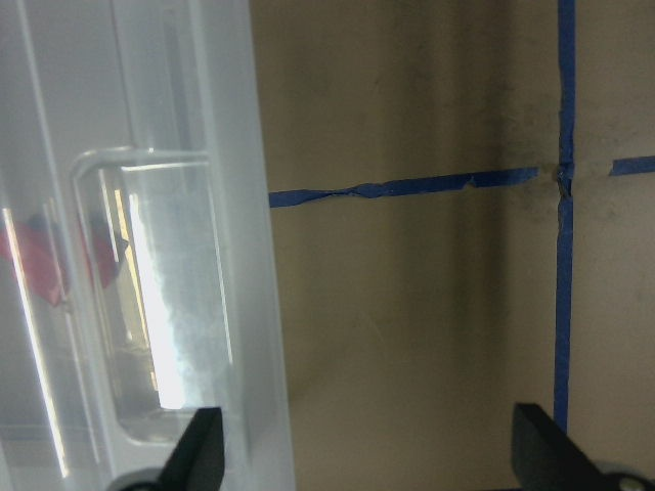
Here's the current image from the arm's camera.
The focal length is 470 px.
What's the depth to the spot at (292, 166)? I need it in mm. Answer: 307 millimeters
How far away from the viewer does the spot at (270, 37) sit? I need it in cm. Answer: 28.9 centimeters
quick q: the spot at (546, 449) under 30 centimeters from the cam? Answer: Yes
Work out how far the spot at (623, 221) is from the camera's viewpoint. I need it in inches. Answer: 12.1 inches
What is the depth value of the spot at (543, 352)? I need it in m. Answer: 0.330 meters
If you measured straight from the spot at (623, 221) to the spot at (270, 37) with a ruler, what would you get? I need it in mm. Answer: 254 millimeters
